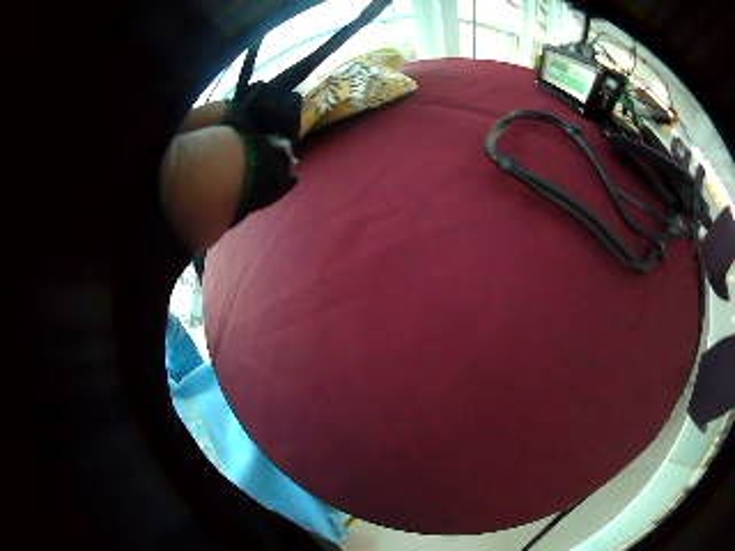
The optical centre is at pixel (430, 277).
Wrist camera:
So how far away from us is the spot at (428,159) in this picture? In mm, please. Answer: 116 mm
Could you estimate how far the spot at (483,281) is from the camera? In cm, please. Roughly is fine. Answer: 9 cm
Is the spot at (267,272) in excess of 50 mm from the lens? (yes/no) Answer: yes
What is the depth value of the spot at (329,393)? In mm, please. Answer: 81 mm
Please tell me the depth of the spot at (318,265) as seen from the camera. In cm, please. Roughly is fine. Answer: 10 cm
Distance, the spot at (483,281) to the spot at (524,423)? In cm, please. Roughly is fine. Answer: 8 cm
